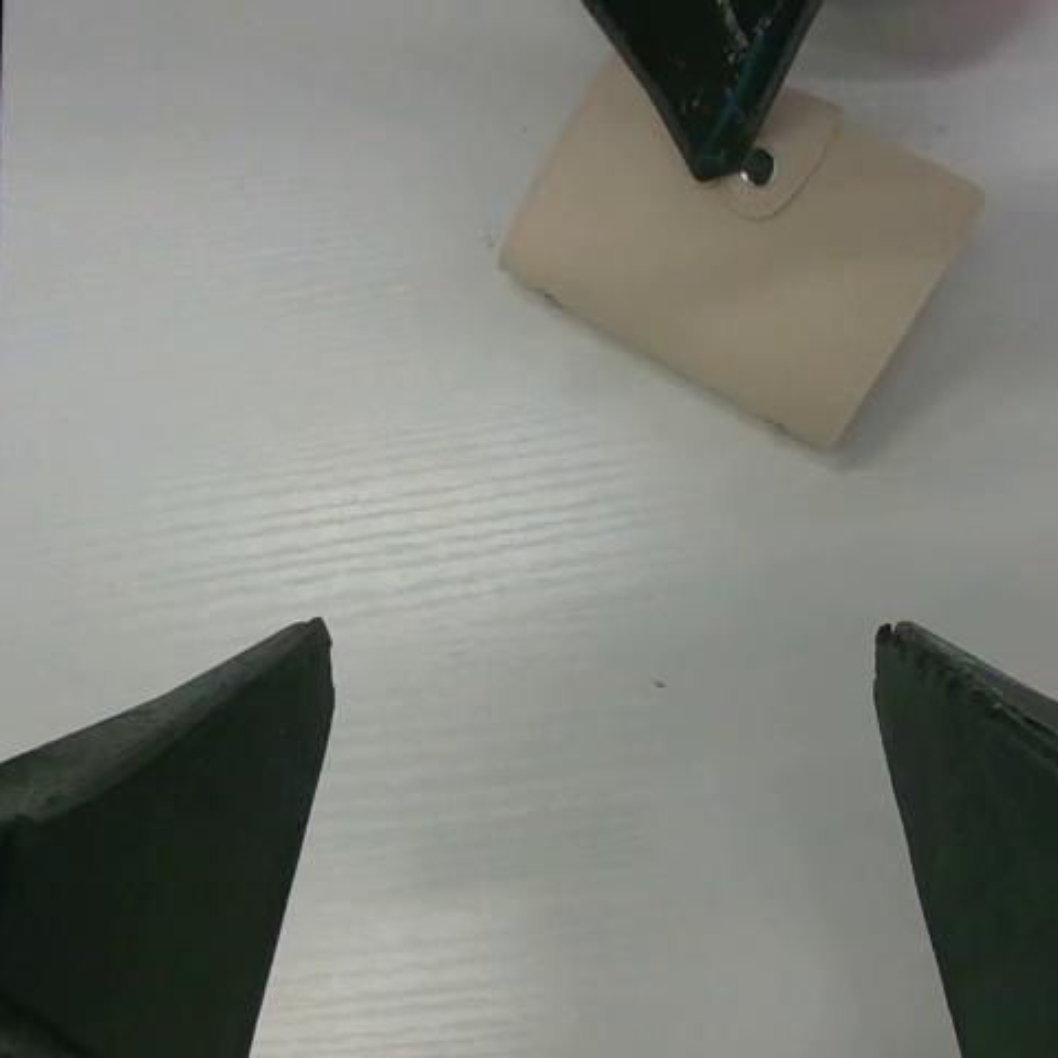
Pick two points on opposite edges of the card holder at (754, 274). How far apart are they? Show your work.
Real span ≈ 10.5 cm
Edges: (562, 132), (909, 325)
Span in the image = √((909 − 562)² + (325 − 132)²) = 397 px
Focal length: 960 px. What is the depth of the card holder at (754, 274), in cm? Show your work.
Distance = focal length × real span / span in the image = 960 × 10.5 / 397 = 25.4 cm
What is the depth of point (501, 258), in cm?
26.3
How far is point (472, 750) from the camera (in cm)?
23.8
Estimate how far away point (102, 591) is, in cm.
24.8
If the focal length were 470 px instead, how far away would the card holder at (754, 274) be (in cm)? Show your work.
Distance = focal length × real span / span in the image = 470 × 10.5 / 397 = 12.4 cm
